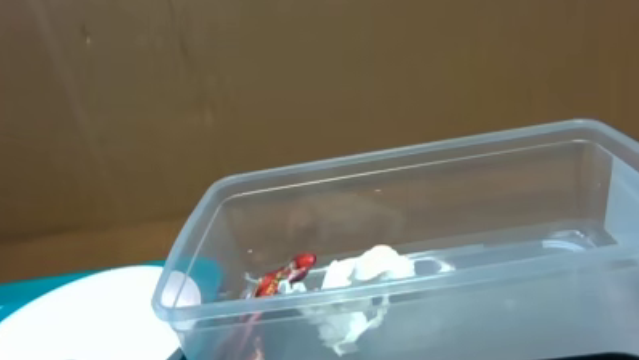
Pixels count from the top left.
[request] camera to the spot at (132, 352) distance pls
[1] 41 centimeters
[2] 25 centimeters
[reply] 1
[request] Check which of the spot at (564, 103) and the spot at (161, 283) is farther from the camera.
[1] the spot at (564, 103)
[2] the spot at (161, 283)
[reply] 1
[request] Can you tell how far the spot at (522, 310) is from the camera?
[1] 49 centimeters
[2] 85 centimeters
[3] 28 centimeters
[4] 16 centimeters
[reply] 3
[request] how far away is the spot at (5, 57) from the camera in this shot
[1] 266 centimeters
[2] 59 centimeters
[3] 161 centimeters
[4] 97 centimeters
[reply] 2
[request] Q: distance between the spot at (527, 32) and the spot at (132, 352)?
[1] 50 centimeters
[2] 26 centimeters
[reply] 1
[request] Estimate the camera's range to the spot at (7, 92).
[1] 496 centimeters
[2] 60 centimeters
[3] 246 centimeters
[4] 122 centimeters
[reply] 2
